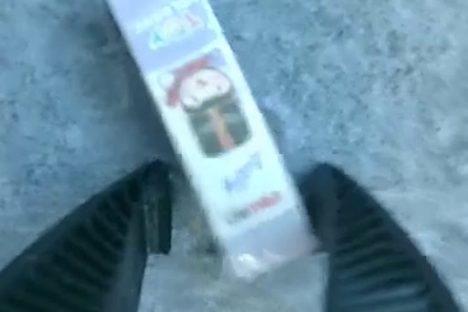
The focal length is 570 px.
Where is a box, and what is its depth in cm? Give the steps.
Position in the image: (218, 130)
Edge pixels: (170, 137), (253, 99)
Apparent size = sqrt((253 - 170)^2 + (137 - 99)^2) = 91 px
Actual size: about 1.6 cm
Distance from the camera = focal length * actual size / apparent size = 570 * 1.6 / 91 = 10.0 cm
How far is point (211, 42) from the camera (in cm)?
9.7
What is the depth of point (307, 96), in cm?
11.7
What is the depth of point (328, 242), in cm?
9.9
